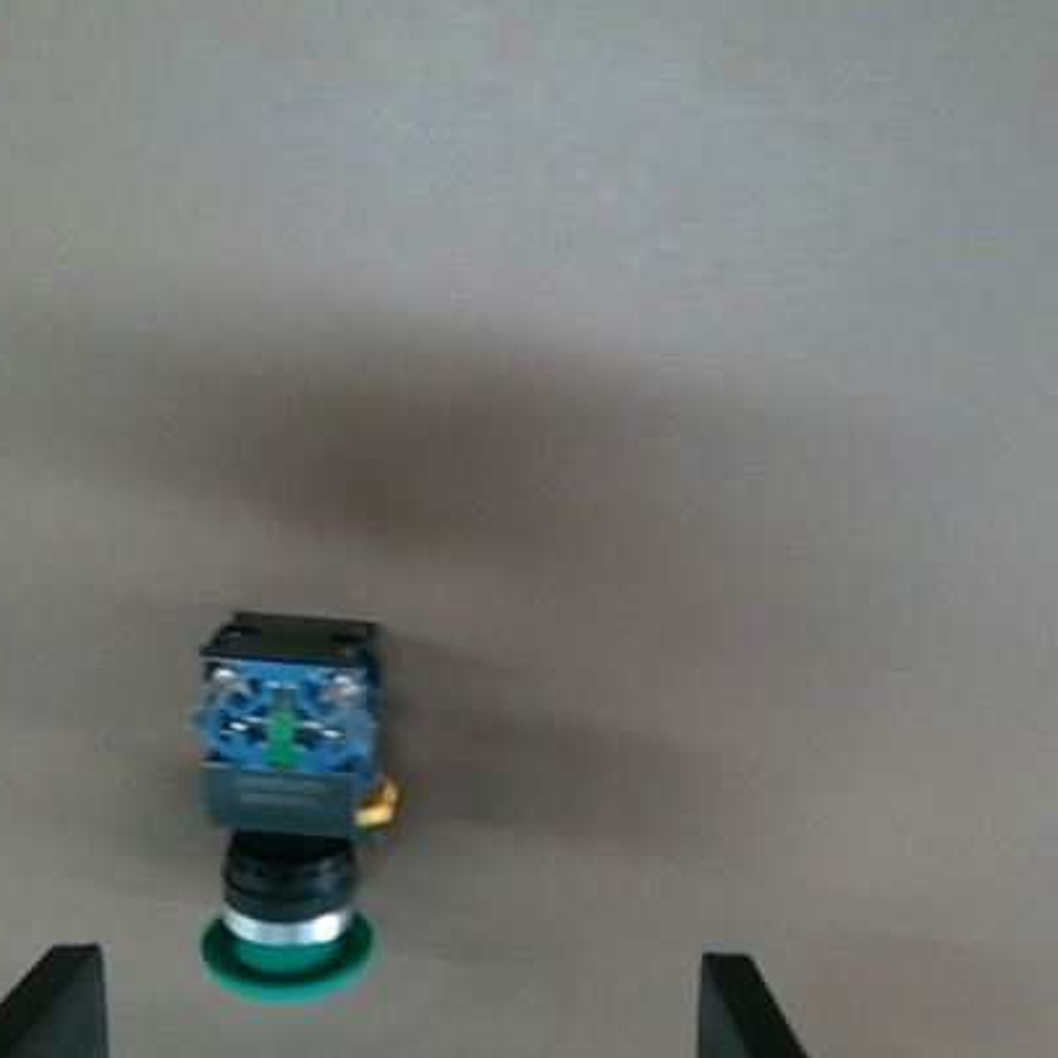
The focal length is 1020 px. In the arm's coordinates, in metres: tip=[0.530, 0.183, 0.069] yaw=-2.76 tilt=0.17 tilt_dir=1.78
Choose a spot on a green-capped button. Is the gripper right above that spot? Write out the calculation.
Green-capped button: pixel (284, 755)
Spot straight below the gripper: (437, 774)
Offset right in the image ≈ -0.028 m
Offset up in the image ≈ 0.018 m
Image right, in the arm's axes = (cos(yaw), sin(yaw)) = (cos(-2.76), sin(-2.76)) = (-0.928, -0.372)
Image up, in the arm's axes = (-sin(yaw), cos(yaw)) = (0.372, -0.928)
Move = offset right × image right + offset up × image up = -0.028 × (-0.928, -0.372) + 0.018 × (0.372, -0.928) = (0.033, -0.006) m
Target = tip + move = (0.530, 0.183) + (0.033, -0.006) = (0.563, 0.177) m
Distance to move = √(0.033² + (-0.006)²) = 0.034 m
Lined up (within 0.02 m)? 0.034 ≥ 0.02, so no
